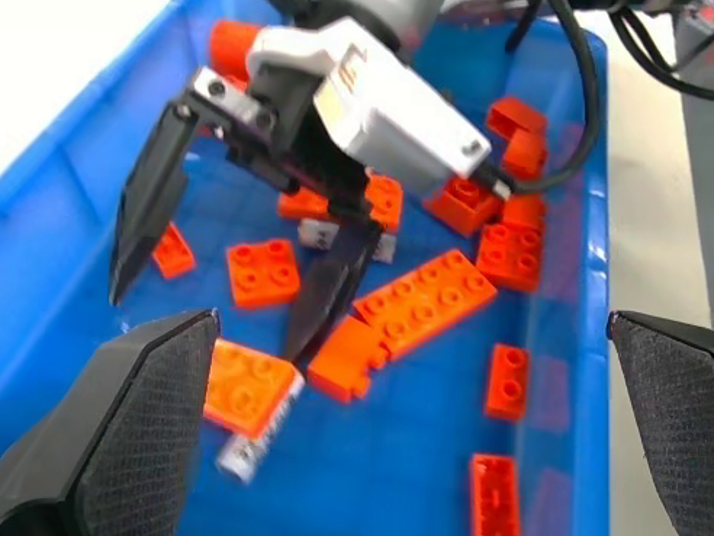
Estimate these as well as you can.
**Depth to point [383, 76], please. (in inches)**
Estimated at 6.5 in.

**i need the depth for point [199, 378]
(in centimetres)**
Around 9.2 cm.

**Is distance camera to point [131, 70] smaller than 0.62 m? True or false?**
True

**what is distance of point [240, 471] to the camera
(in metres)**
I'd estimate 0.206 m.

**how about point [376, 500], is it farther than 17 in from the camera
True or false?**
False

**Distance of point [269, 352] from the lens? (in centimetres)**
Somewhere near 24.5 cm.

